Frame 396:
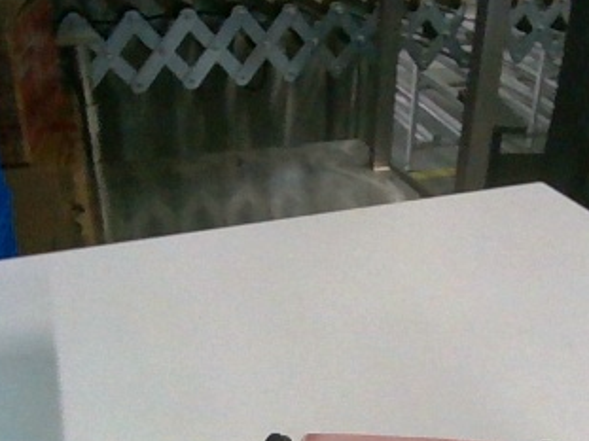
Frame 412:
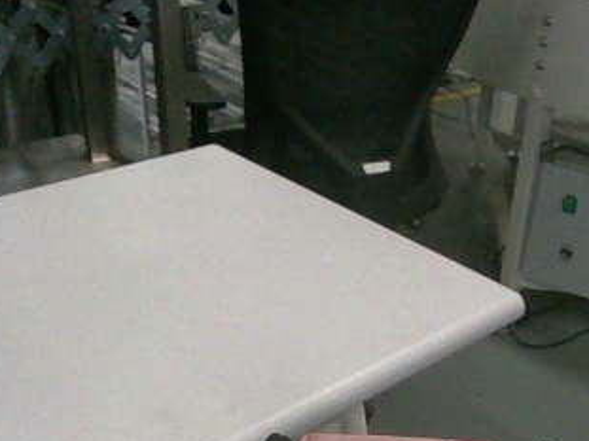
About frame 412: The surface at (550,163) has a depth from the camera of 1738 millimetres.
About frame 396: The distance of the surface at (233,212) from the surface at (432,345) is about 1153 millimetres.
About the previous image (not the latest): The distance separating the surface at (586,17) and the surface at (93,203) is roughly 831 millimetres.
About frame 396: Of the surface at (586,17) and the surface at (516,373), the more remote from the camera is the surface at (586,17).
